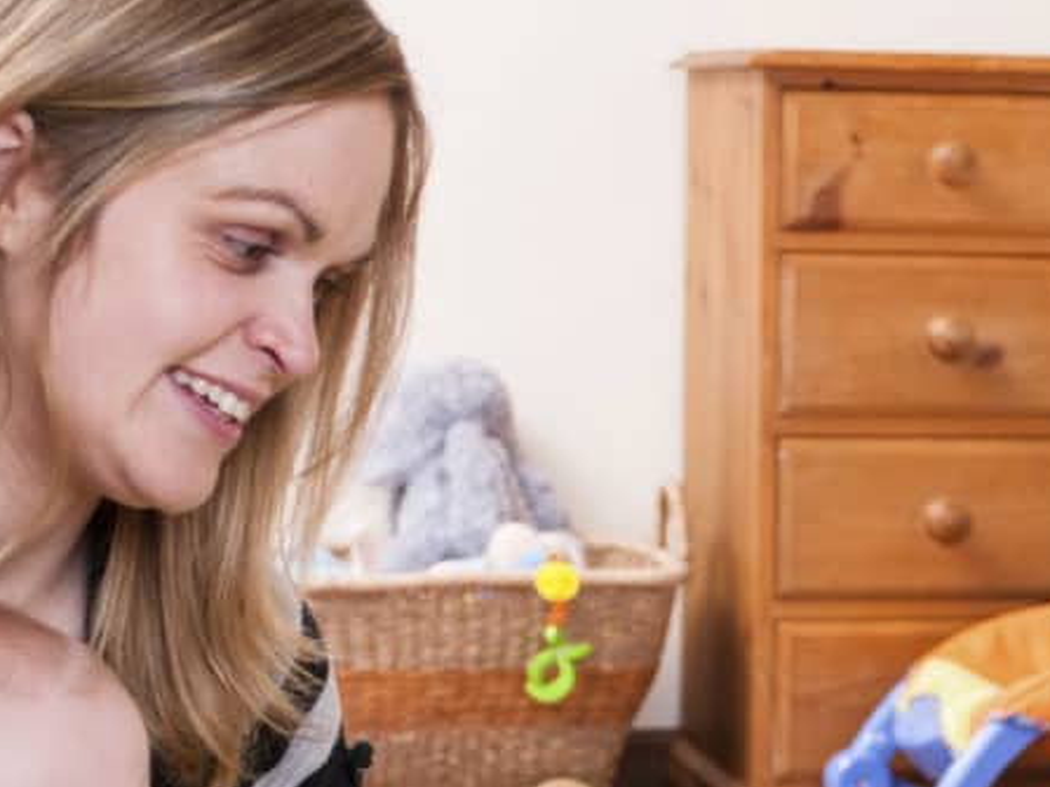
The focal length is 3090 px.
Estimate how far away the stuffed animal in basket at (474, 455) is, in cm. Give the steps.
Edge pixels: (418, 367), (477, 558)
Real size ≈ 24.6 cm
Size in pixels = √((477 − 418)² + (558 − 367)²) = 200 px
Distance = focal length × real size ÷ size in pixels = 3090 × 24.6 ÷ 200 = 380.1 cm
